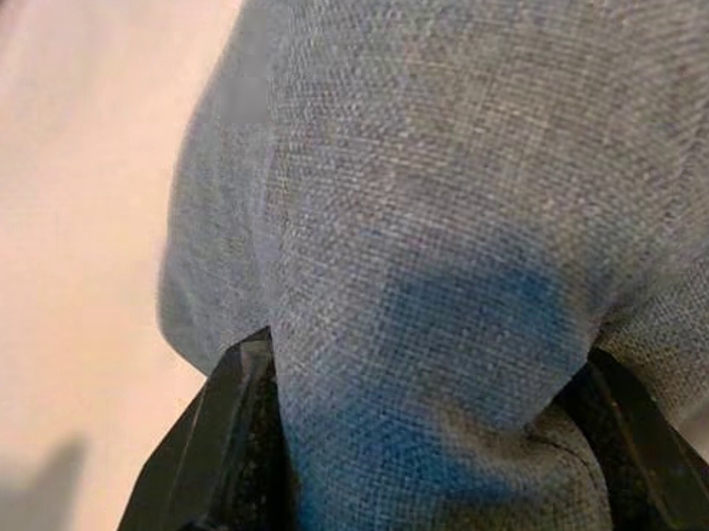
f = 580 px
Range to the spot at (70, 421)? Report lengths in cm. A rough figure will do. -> Approximately 31 centimetres.
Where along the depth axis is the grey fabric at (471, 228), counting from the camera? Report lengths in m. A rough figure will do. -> Approximately 0.06 metres.
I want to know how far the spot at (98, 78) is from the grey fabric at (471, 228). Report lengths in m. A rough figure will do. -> Around 0.49 metres, point to point.
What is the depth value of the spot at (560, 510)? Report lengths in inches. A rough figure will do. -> Looks like 3 inches.
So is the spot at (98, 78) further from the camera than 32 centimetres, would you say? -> yes
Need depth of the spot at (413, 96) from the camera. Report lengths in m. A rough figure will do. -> That's 0.07 metres.
